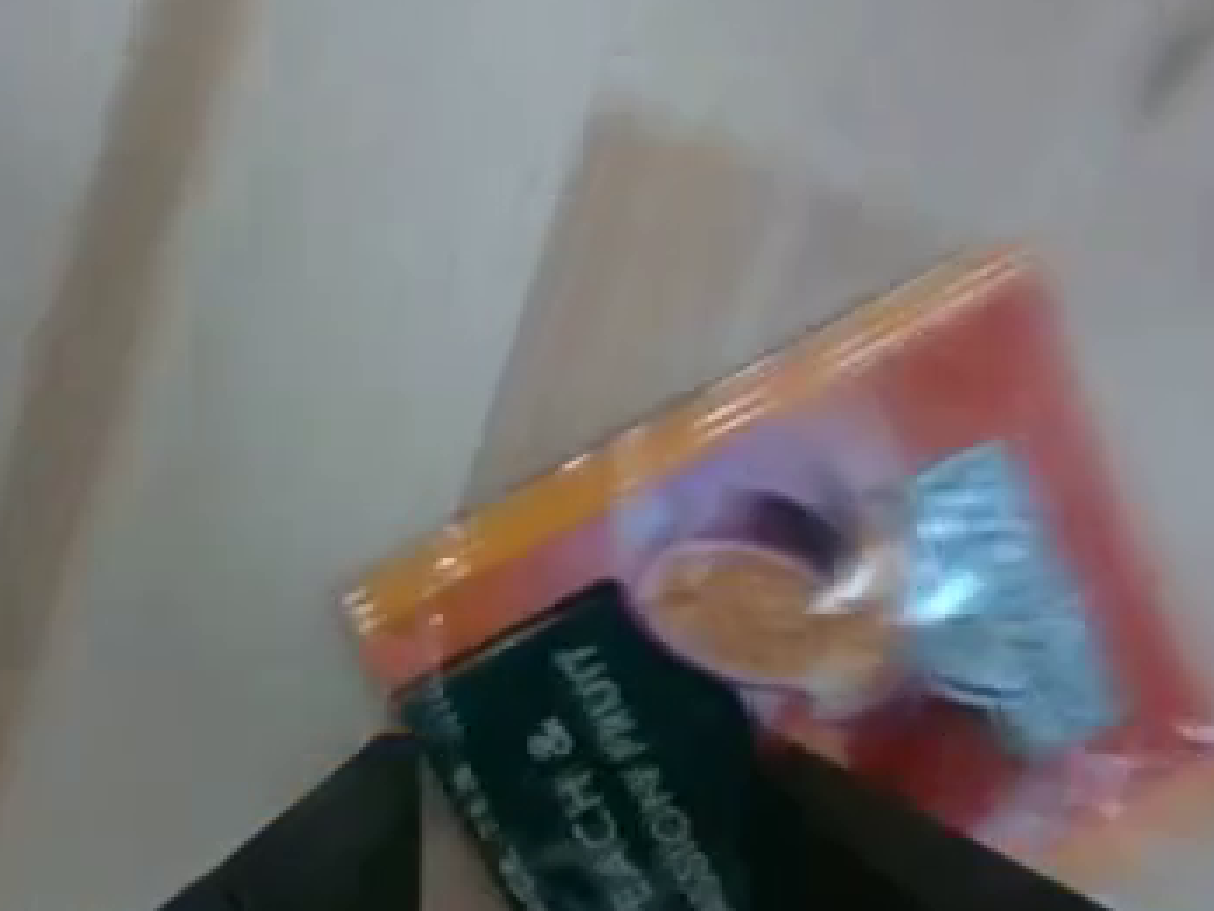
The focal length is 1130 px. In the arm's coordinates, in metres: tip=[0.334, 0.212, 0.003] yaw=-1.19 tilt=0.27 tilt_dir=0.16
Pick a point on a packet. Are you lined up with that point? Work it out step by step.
Packet: at (832, 567)
Spot straight below the gripper: (573, 752)
Gap right in the image ≈ 0.027 m
Gap up in the image ≈ 0.019 m
Image right, in the arm's axes = (cos(yaw), sin(yaw)) = (cos(-1.19), sin(-1.19)) = (0.372, -0.928)
Image up, in the arm's axes = (-sin(yaw), cos(yaw)) = (0.928, 0.372)
Move = gap right · image right + gap up · image up = 0.027 · (0.372, -0.928) + 0.019 · (0.928, 0.372) = (0.028, -0.018) m
New position = tip + move = (0.334, 0.212) + (0.028, -0.018) = (0.362, 0.194) m
Distance to move = √(0.028² + (-0.018)²) = 0.033 m
Lined up (within 0.02 m)? 0.033 ≥ 0.02, so no
